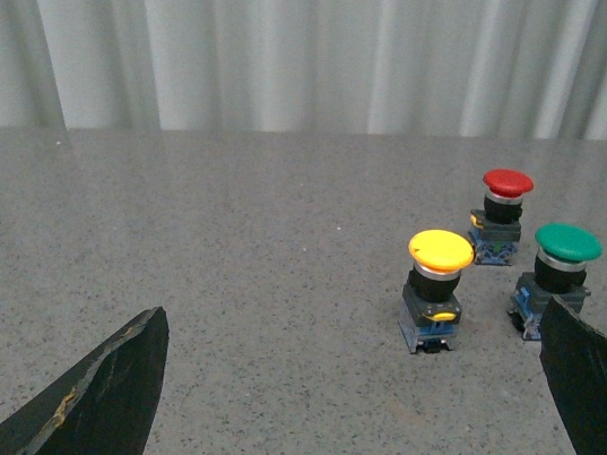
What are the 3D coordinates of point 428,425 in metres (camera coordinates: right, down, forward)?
(0.070, 0.110, 0.251)

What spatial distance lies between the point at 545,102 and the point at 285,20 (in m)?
0.400

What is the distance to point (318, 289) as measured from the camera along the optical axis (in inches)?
14.01

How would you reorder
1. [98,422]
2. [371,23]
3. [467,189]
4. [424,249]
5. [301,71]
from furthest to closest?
[301,71] > [371,23] > [467,189] > [424,249] > [98,422]

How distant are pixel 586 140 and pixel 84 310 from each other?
70.7 centimetres

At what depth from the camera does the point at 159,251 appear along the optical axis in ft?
1.308

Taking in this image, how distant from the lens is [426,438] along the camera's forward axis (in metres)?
0.244

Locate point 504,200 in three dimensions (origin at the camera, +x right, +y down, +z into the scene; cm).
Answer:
(16.0, -2.1, 35.6)

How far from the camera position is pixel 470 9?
2.008 ft

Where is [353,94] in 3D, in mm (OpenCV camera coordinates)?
(74, -197, 667)

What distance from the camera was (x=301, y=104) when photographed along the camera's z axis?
67.9 centimetres

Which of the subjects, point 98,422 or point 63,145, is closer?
point 98,422

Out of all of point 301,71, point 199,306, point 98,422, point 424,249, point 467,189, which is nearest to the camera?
point 98,422

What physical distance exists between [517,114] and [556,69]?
80 millimetres

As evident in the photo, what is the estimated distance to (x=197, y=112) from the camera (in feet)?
2.269

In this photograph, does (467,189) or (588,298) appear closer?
(588,298)

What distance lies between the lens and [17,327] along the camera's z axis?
315mm

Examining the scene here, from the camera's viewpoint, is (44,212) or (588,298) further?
(44,212)

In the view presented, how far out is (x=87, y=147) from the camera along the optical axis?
622 mm

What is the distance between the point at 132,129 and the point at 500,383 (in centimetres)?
61.7

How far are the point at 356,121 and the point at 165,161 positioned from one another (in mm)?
289

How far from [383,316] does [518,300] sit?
3.71 inches

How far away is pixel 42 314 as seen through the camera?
0.327 meters
